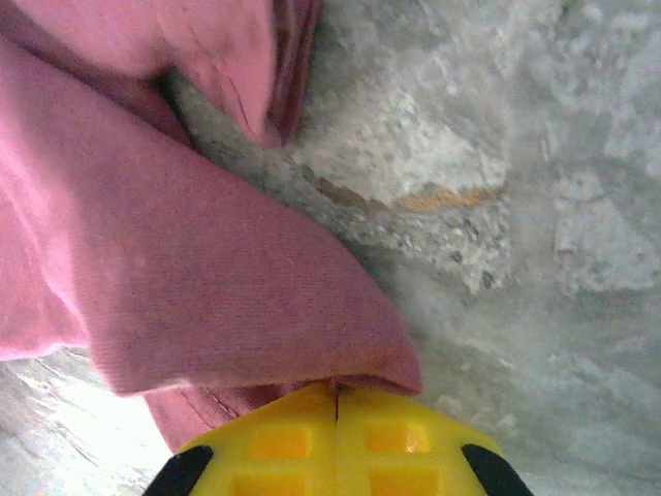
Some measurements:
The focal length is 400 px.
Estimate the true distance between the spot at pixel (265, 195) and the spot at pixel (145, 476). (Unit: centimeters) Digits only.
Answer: 17.1
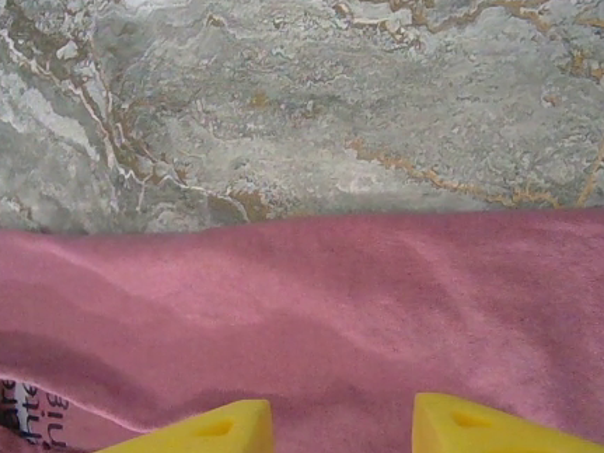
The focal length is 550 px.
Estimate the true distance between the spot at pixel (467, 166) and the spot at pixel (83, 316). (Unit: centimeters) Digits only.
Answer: 19.0
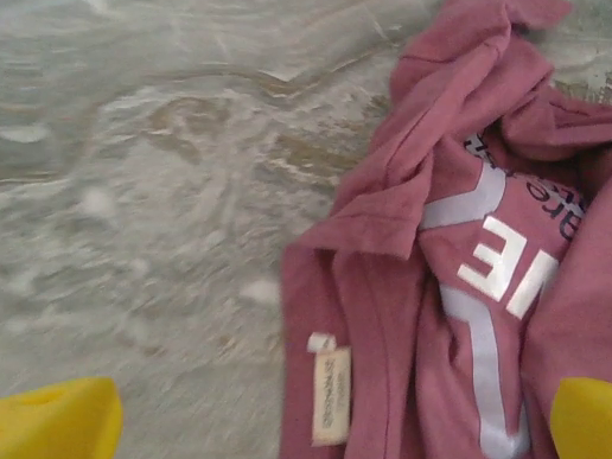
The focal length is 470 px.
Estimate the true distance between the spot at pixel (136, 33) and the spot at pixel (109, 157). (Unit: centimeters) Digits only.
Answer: 9.8
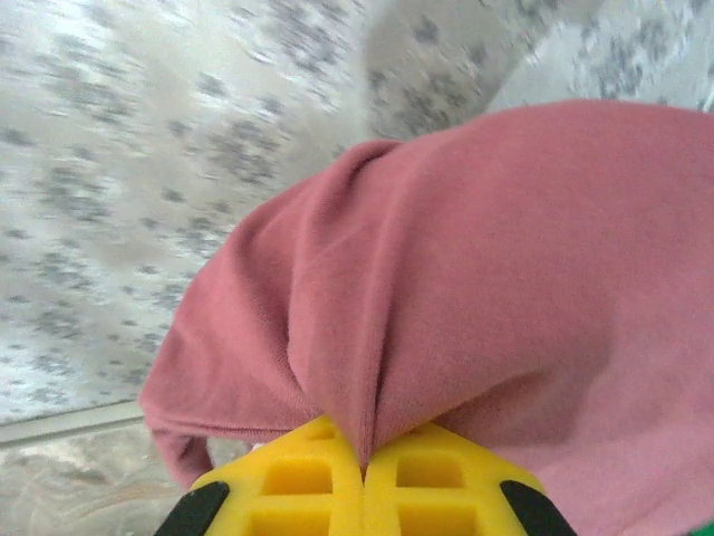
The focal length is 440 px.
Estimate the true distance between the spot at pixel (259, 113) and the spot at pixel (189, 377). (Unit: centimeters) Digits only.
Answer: 17.3
